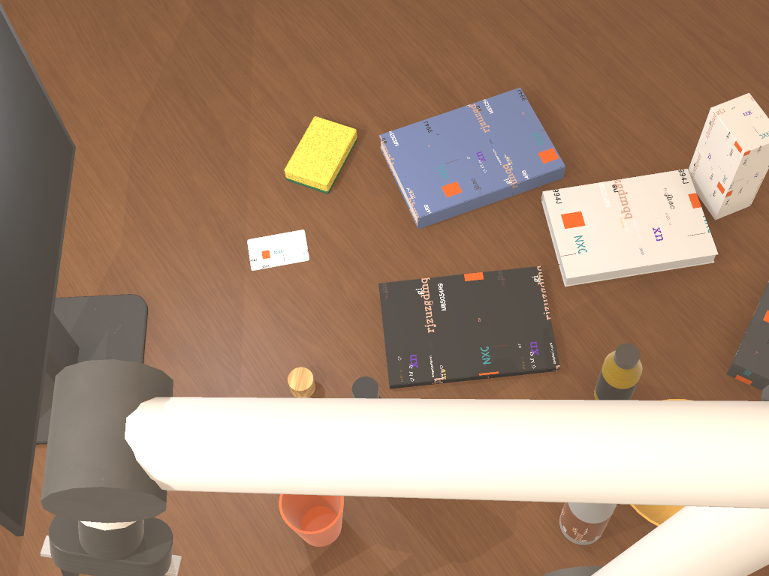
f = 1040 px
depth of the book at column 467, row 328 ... 144 cm.
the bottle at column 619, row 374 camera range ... 130 cm.
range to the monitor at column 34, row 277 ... 127 cm.
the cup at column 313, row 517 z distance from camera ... 133 cm.
